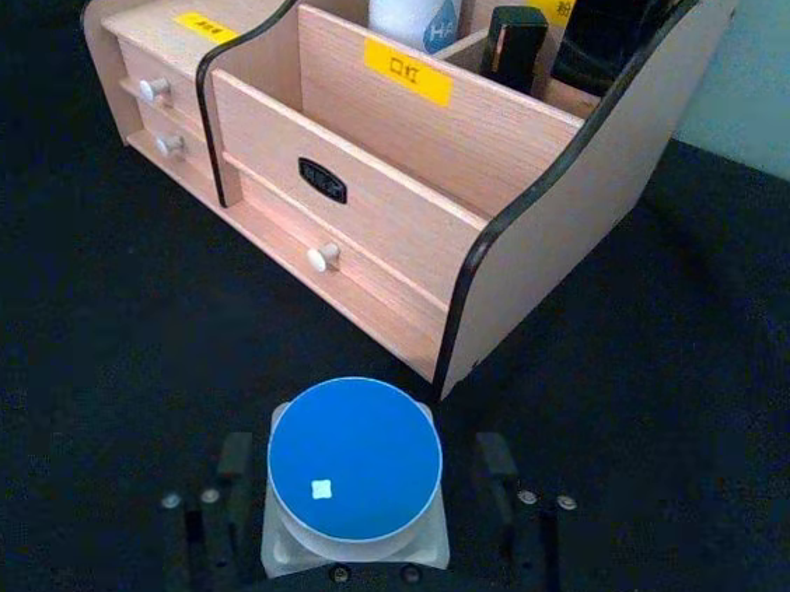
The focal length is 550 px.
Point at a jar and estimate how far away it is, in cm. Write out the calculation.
Pixel: (356, 461)
Edges: (269, 470), (441, 470)
Apparent span = 441 - 269 = 172 px
Actual span ≈ 5.1 cm
Depth = focal length * actual span / apparent span = 550 * 5.1 / 172 = 16.3 cm
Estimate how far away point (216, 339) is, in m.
0.27
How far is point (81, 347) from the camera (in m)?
0.27
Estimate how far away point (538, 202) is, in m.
0.18
